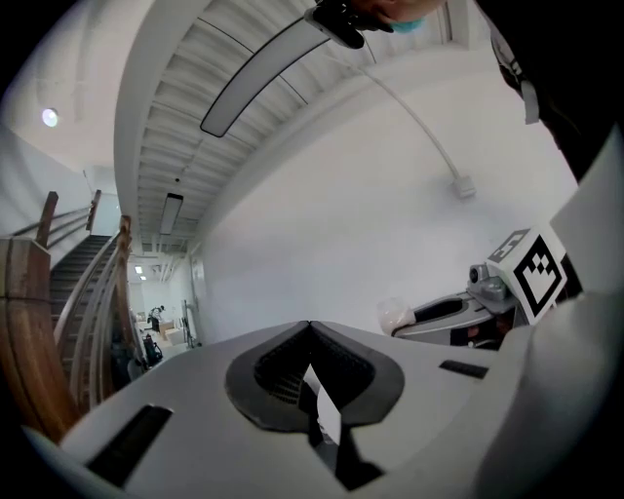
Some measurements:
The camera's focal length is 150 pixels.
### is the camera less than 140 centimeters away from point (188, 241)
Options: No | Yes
No

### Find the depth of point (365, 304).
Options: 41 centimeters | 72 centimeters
72 centimeters

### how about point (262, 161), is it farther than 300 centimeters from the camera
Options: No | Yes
No

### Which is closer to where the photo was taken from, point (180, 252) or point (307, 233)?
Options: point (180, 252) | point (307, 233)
point (307, 233)

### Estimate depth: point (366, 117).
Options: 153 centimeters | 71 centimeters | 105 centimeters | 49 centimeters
71 centimeters

